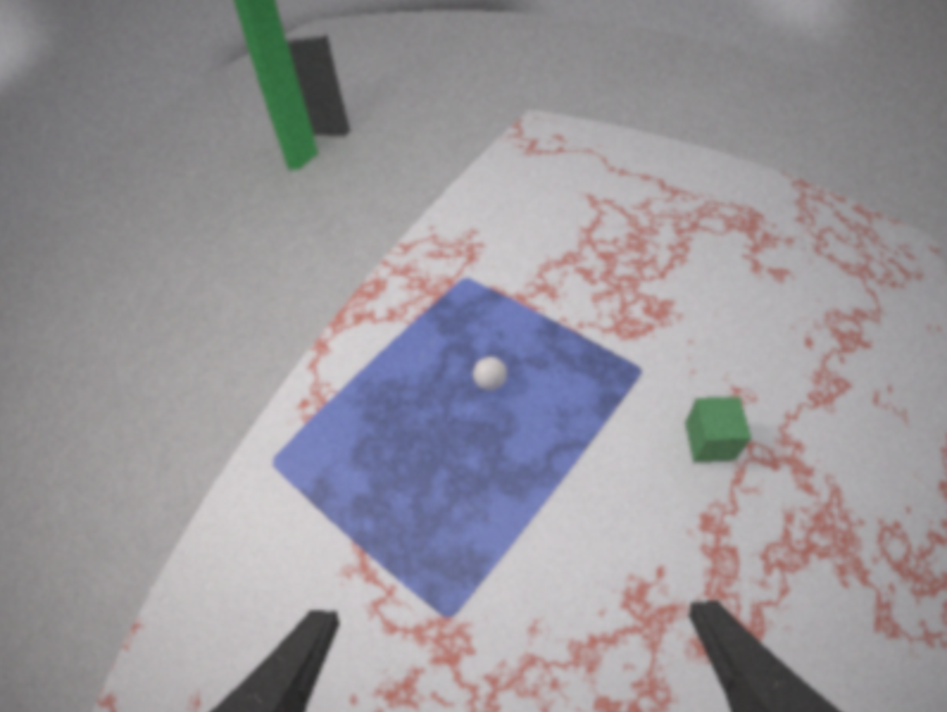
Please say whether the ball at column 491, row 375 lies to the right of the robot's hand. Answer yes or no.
no

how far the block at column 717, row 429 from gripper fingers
Approximately 27.6 cm.

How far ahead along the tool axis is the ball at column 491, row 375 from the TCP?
The ball at column 491, row 375: 28.9 cm.

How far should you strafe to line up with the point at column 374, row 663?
9.2 cm to the left, roughly.

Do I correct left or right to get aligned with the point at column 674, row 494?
The answer is right.

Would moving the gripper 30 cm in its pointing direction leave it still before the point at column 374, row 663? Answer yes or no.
no

